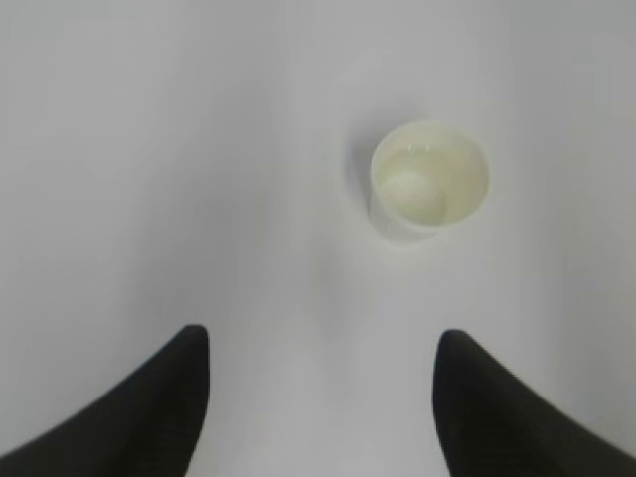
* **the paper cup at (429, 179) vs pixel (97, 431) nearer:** Pixel (97, 431).
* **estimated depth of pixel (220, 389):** 34cm.
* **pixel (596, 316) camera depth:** 36cm.
